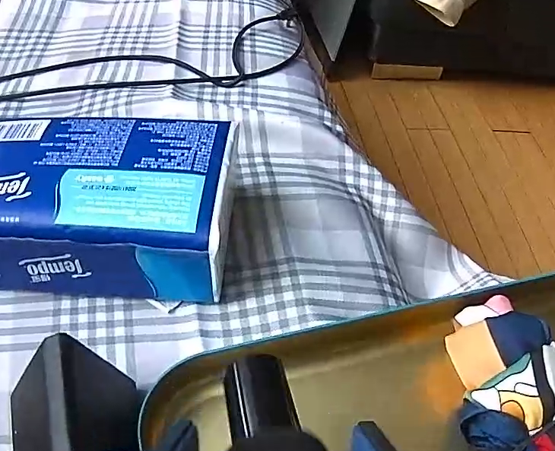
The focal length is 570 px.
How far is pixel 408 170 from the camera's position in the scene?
3.240ft

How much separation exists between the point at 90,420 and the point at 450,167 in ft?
2.95

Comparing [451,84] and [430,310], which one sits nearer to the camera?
[430,310]

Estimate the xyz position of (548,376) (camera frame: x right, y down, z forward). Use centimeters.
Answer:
(12.7, 6.7, 23.8)

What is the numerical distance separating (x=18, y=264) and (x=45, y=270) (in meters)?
0.02

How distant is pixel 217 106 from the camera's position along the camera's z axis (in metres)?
0.41

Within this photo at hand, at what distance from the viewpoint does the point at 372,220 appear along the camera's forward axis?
1.268 ft

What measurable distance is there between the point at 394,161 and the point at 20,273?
0.80m

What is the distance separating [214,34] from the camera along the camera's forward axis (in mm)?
502

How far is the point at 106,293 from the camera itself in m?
0.31

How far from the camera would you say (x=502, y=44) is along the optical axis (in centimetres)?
107.4

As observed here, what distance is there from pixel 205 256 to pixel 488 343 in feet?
0.47

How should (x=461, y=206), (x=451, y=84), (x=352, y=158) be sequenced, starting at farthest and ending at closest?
(x=451, y=84), (x=461, y=206), (x=352, y=158)

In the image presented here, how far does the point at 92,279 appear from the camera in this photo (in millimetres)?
301

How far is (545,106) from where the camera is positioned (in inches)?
45.86

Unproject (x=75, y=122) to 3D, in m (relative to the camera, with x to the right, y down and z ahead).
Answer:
(-0.121, -0.065, 0.327)

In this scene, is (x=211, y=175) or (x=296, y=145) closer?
(x=211, y=175)

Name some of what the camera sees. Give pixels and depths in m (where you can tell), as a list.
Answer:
- checked bedcover (115,20): 0.517 m
- gold tin (388,370): 0.289 m
- black cable (70,82)
- black box (70,401): 0.211 m
- blue tissue pack (92,204): 0.280 m
